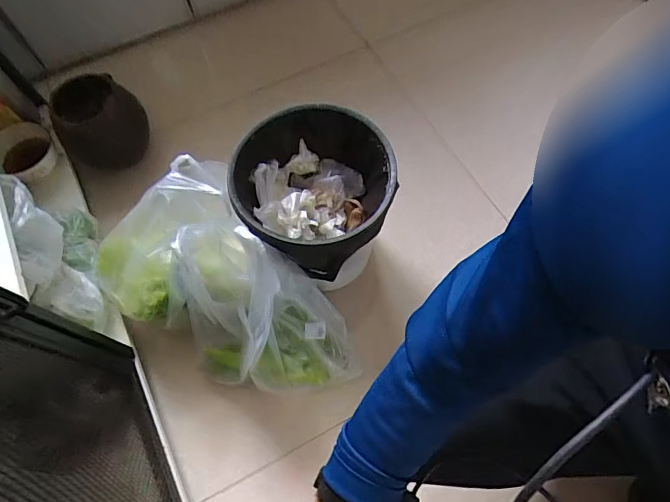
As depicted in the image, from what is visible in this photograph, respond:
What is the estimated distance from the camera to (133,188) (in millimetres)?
1102

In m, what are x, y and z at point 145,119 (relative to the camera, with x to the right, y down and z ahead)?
(-0.439, -0.304, 1.001)

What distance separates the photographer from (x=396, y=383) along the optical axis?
14.94 inches

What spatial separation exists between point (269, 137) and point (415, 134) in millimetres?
297

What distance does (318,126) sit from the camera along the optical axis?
76.3cm

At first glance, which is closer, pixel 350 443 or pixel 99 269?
pixel 350 443

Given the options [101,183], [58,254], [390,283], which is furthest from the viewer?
[101,183]

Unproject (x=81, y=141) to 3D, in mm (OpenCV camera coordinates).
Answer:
(-566, -246, 967)

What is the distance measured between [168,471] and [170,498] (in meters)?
0.04

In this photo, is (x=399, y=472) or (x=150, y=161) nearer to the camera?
(x=399, y=472)

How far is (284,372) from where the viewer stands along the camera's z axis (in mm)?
794

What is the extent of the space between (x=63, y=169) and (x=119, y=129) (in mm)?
152

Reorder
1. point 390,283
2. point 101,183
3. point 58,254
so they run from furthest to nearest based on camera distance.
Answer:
point 101,183 → point 390,283 → point 58,254

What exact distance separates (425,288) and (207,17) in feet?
2.93

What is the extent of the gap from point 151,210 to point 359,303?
45.5 cm

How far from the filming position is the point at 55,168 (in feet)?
3.10

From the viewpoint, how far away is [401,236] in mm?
889

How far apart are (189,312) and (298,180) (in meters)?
0.32

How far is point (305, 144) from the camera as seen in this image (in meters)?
0.79

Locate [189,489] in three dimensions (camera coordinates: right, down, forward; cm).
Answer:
(-25.0, 40.8, 74.0)

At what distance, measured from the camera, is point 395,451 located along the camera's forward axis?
1.233 ft

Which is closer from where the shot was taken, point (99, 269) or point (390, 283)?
point (99, 269)

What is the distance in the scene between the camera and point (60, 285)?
29.75 inches
